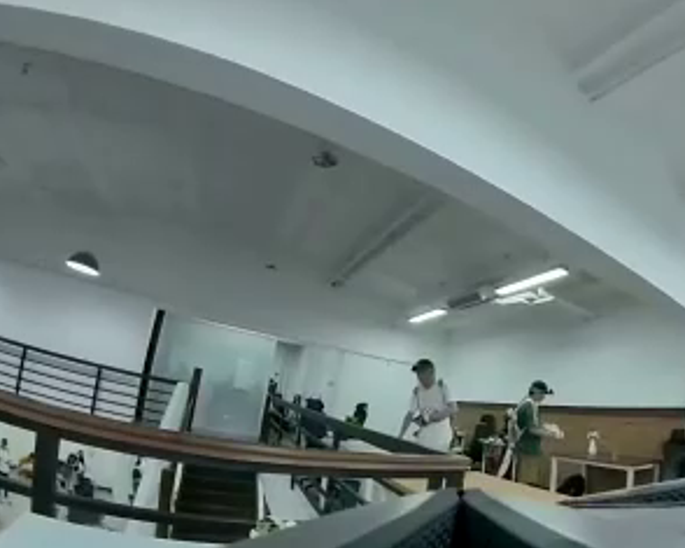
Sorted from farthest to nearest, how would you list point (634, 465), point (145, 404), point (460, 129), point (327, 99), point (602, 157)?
1. point (145, 404)
2. point (634, 465)
3. point (602, 157)
4. point (460, 129)
5. point (327, 99)

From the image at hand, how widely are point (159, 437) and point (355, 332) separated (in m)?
5.84

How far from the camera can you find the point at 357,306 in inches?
266.10

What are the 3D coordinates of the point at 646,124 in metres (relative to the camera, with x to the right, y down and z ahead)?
(2.183, -1.252, 1.958)

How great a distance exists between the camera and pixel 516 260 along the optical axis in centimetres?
452.2

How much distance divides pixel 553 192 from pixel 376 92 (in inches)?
38.83

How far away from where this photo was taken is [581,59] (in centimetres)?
189.8

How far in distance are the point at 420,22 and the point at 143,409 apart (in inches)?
274.47

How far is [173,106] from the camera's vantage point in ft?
11.70

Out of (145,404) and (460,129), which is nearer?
(460,129)

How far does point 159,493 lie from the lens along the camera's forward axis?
12.903ft

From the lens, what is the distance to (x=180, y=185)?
494.7 cm

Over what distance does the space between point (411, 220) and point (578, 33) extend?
2.76 m

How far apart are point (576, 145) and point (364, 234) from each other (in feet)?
11.55

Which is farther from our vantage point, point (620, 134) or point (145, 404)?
point (145, 404)

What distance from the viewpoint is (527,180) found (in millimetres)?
1501

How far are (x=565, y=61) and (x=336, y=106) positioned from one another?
1914mm

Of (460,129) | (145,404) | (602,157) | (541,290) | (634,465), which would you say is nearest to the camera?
(460,129)

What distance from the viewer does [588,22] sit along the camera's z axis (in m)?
1.67

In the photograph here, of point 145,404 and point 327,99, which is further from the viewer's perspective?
point 145,404

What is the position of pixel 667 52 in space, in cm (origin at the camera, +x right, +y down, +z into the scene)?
(181.4, -147.2, 140.1)

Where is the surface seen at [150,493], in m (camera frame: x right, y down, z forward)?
(-2.282, 2.292, 3.486)

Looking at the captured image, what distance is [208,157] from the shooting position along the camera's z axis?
13.931 ft
